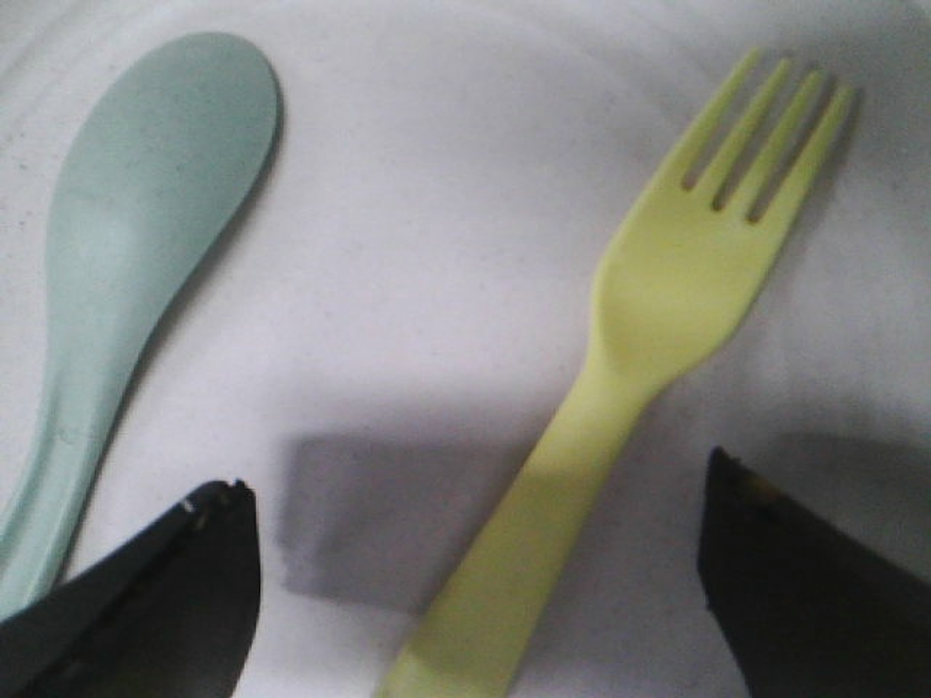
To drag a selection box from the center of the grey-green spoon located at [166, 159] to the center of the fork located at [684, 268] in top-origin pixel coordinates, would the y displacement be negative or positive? Positive
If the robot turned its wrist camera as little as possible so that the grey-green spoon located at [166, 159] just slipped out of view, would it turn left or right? Right
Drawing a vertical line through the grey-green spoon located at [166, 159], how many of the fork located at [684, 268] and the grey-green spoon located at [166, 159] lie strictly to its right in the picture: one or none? One
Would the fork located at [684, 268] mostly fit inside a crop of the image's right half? Yes
